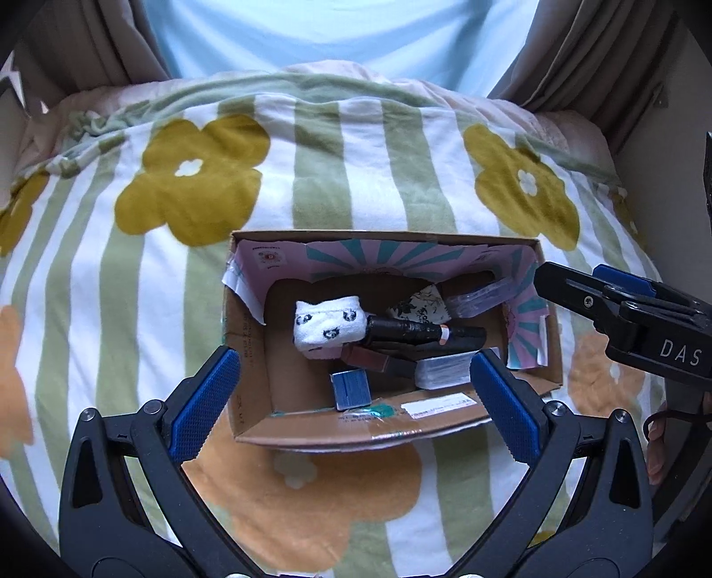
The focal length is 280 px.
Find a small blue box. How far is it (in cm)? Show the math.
Pixel: (352, 389)
Opposite edges: (333, 392), (369, 386)
Apparent size = √((369 − 333)² + (392 − 386)²) = 36 px
Physical size ≈ 3.6 cm
Distance from the camera = focal length × physical size / apparent size = 280 × 3.6 / 36 = 28.0 cm
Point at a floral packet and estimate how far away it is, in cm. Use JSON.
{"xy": [421, 307], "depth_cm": 27.9}
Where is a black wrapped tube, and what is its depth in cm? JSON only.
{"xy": [418, 331], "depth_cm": 25.4}
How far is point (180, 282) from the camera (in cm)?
27.9
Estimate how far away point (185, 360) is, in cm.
25.1
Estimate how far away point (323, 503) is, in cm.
23.9
